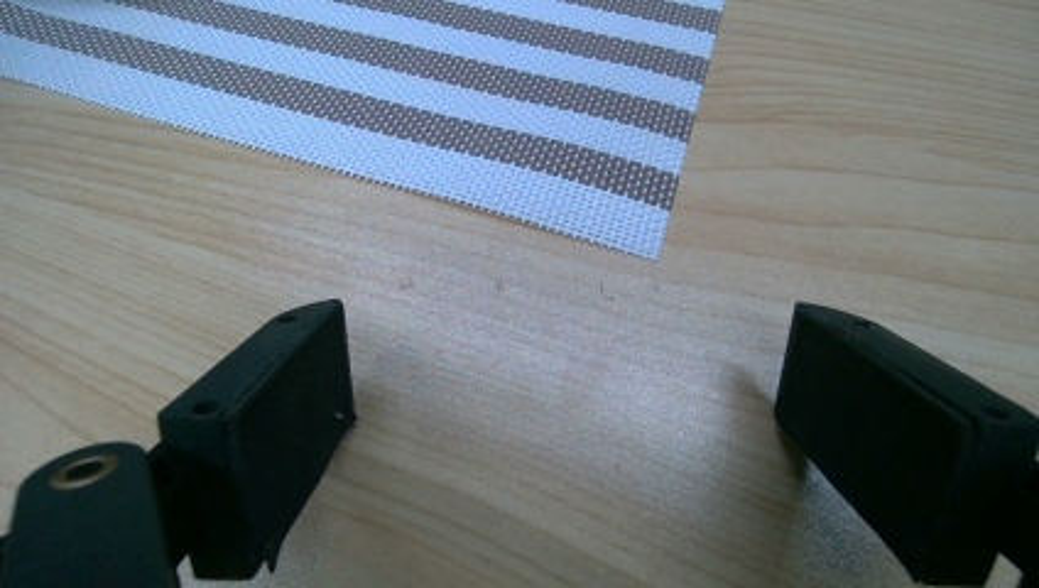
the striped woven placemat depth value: 13.8 centimeters
